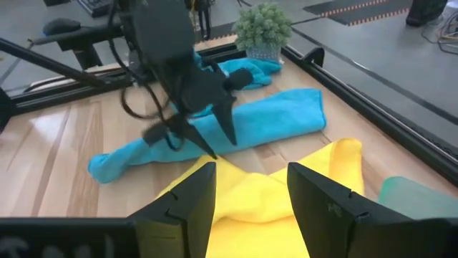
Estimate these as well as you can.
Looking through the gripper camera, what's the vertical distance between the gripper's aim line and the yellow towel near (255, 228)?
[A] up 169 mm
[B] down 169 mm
[B] down 169 mm

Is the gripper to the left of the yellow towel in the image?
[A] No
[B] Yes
[B] Yes

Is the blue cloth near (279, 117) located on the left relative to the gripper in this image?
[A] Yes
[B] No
[B] No

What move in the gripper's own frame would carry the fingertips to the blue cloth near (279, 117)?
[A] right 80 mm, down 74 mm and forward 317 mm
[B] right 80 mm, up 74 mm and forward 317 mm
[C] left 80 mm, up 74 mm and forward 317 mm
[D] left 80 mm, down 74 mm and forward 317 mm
[A] right 80 mm, down 74 mm and forward 317 mm

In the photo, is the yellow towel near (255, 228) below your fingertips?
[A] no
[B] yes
[B] yes

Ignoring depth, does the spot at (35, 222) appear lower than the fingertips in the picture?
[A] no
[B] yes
[B] yes

